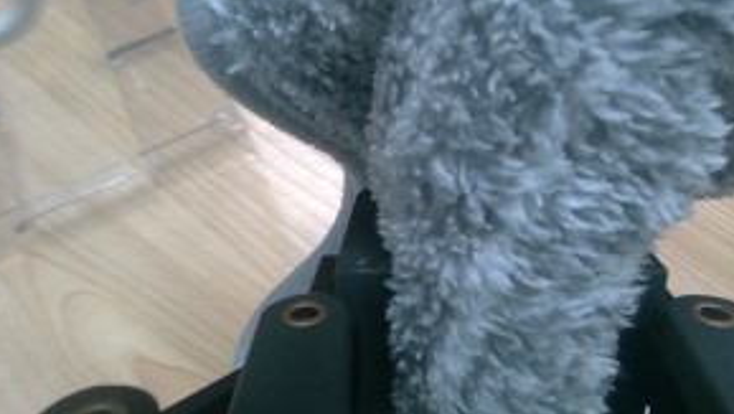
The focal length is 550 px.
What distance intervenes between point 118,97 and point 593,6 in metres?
0.266

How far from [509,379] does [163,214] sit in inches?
8.13

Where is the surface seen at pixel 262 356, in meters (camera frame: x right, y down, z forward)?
(-0.012, 0.017, 0.066)

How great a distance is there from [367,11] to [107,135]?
23.0cm

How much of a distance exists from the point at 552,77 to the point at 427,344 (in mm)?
38

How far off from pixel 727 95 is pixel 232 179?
0.713 feet

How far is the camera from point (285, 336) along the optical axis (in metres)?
0.069

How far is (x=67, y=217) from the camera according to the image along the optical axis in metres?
0.252

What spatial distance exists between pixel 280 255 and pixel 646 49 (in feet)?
0.628

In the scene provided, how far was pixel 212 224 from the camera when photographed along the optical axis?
0.243m

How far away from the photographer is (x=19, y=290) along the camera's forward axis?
239mm

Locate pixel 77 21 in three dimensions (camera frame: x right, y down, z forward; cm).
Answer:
(-15.2, -9.8, 30.5)

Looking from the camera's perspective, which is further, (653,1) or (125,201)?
(125,201)

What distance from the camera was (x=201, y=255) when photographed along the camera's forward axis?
0.237 metres

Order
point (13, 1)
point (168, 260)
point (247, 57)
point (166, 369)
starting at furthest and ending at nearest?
1. point (13, 1)
2. point (168, 260)
3. point (166, 369)
4. point (247, 57)

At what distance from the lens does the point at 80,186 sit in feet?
0.846

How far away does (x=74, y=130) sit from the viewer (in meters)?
0.272

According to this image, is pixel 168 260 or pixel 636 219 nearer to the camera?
pixel 636 219

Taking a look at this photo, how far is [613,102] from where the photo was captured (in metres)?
0.059

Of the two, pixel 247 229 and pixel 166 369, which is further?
pixel 247 229

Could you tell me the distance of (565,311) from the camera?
0.067m

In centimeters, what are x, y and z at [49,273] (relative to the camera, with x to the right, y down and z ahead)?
(-12.9, 2.7, 24.1)

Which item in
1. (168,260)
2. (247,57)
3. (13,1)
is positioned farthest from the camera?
(13,1)
